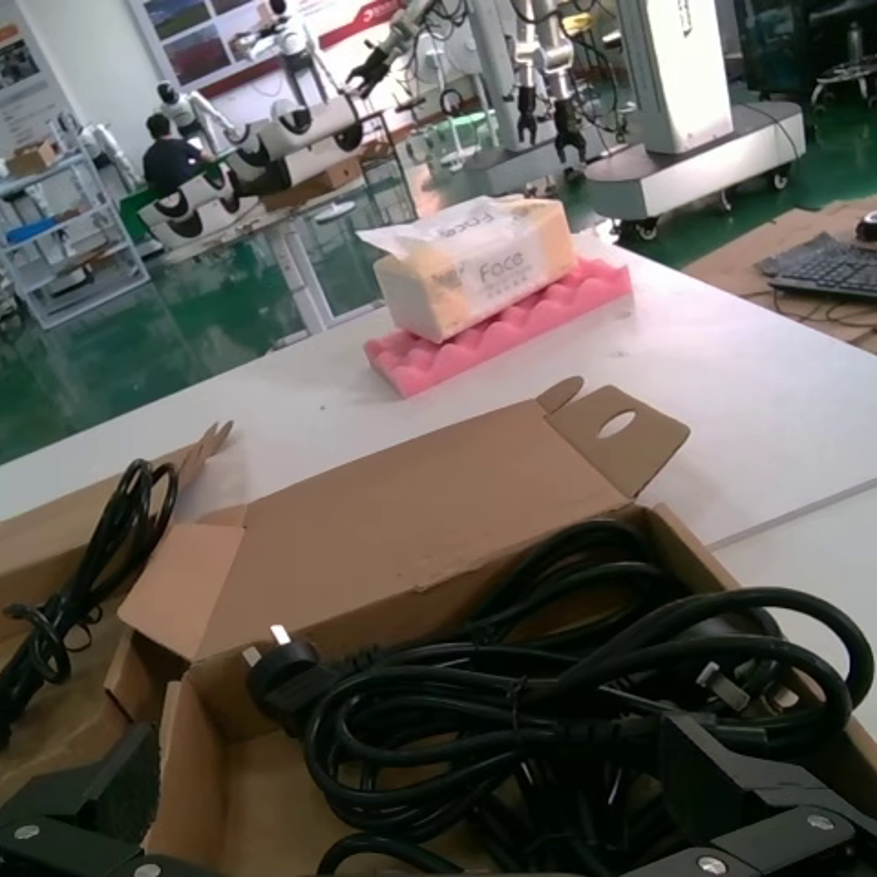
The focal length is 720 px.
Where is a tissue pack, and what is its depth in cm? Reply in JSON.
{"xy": [457, 265], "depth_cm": 59.8}
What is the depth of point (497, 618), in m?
0.314
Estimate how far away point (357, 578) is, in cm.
37.0
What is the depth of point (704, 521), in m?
0.362
